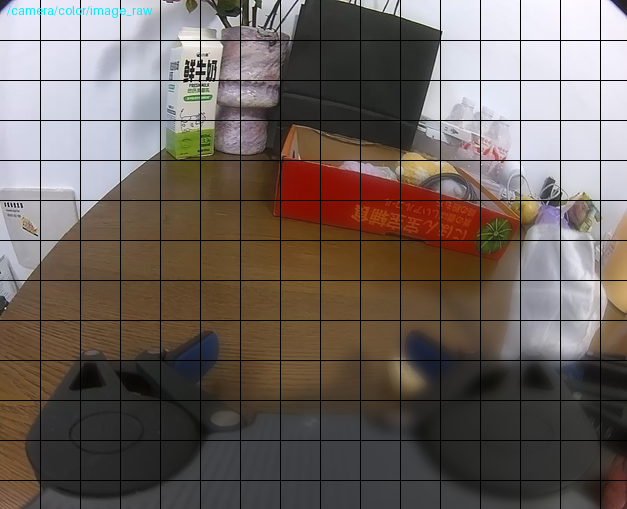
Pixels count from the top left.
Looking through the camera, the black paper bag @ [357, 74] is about 0.427 m away.
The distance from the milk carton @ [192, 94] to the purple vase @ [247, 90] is 0.092 m.
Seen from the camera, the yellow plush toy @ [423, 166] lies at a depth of 0.390 m.
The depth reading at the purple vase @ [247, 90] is 0.418 m.
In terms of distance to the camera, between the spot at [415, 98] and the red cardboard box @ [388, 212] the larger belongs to the spot at [415, 98].
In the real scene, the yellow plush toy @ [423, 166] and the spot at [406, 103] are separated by 0.157 m, point to point.
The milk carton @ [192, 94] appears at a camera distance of 0.383 m.
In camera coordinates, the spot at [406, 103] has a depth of 0.451 m.
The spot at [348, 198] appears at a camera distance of 0.308 m.
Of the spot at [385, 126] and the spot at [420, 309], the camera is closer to the spot at [420, 309].
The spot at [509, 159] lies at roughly 0.601 m from the camera.
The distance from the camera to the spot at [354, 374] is 0.178 m.
